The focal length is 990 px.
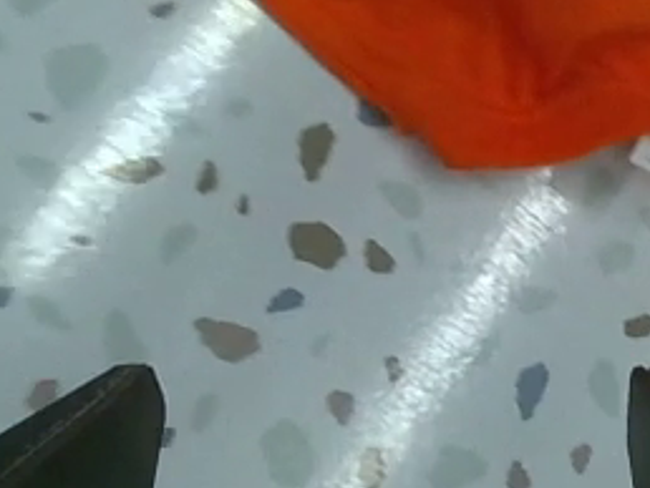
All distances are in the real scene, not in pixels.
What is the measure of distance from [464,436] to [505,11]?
140 millimetres

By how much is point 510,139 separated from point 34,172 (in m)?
0.147

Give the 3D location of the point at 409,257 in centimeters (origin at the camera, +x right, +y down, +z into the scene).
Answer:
(2.9, 0.4, 32.5)

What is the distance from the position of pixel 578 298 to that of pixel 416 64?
9.9 cm

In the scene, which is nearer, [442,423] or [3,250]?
[3,250]

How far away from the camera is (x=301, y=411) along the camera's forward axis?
313 millimetres

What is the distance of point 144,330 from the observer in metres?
0.305

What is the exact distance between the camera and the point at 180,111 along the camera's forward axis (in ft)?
1.024

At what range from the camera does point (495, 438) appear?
0.326 m

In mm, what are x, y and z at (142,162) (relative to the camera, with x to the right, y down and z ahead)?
(-55, -25, 309)

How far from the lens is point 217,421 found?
0.308 m

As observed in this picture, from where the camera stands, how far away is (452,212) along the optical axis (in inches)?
12.97

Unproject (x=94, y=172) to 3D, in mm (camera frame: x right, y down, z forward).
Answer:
(-68, -22, 305)

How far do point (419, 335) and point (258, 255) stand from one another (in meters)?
0.059

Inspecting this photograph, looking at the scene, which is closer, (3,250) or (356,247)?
(3,250)

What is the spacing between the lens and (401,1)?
314 millimetres

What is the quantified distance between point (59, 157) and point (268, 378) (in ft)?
0.302

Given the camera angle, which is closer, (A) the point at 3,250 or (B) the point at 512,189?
(A) the point at 3,250

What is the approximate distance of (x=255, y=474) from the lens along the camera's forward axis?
30.9 cm

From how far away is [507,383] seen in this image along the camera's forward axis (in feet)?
1.080

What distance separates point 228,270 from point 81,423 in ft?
0.629
